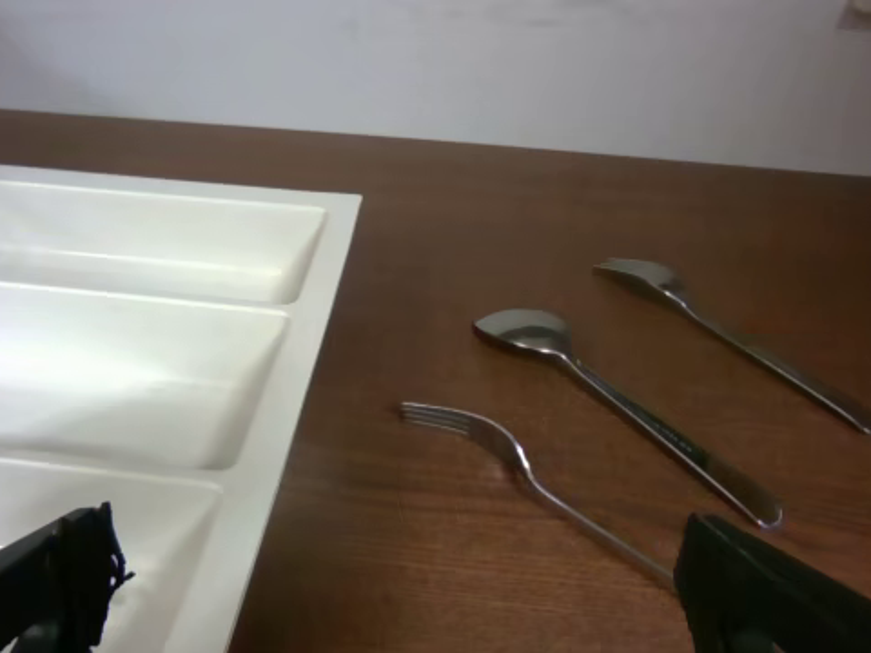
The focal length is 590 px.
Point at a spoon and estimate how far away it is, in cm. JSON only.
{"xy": [532, 332], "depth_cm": 35.1}
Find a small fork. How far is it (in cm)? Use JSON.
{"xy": [456, 419], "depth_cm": 31.0}
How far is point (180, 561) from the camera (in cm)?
23.3
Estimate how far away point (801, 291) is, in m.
0.413
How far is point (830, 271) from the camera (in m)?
0.436
